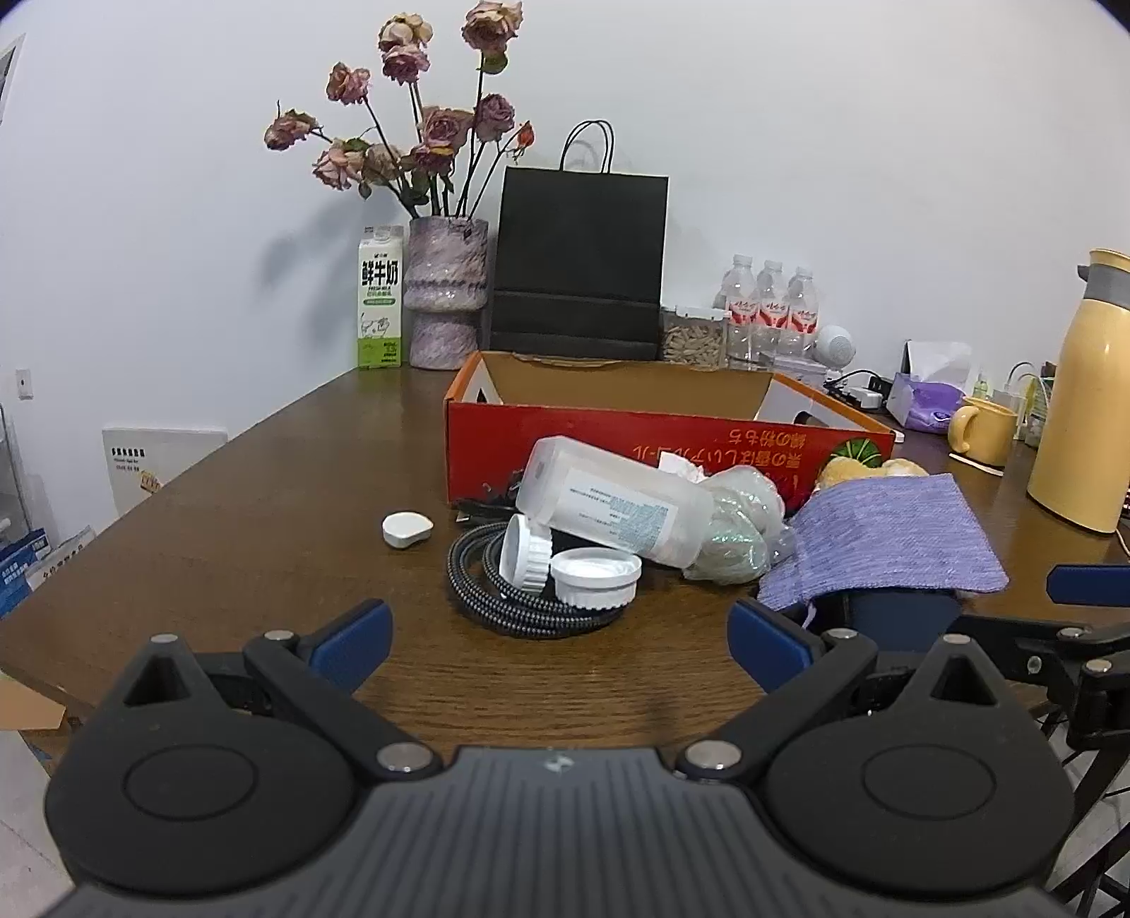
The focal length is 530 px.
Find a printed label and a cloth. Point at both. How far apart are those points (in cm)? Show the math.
Printed label: pixel (629, 521), depth: about 23.7 cm
Cloth: pixel (869, 534), depth: about 23.3 cm
Offset in the image plane: about 12.5 cm
Depth offset = 23.7 - 23.3 = 0.4 cm
Distance = sqrt(offset in the image plane^2 + depth offset^2) = sqrt(12.5^2 + 0.4^2) = 12.5 cm
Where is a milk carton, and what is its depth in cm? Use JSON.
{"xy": [382, 246], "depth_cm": 75.3}
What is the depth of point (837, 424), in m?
0.422
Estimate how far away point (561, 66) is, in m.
0.725
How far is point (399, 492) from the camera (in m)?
0.370
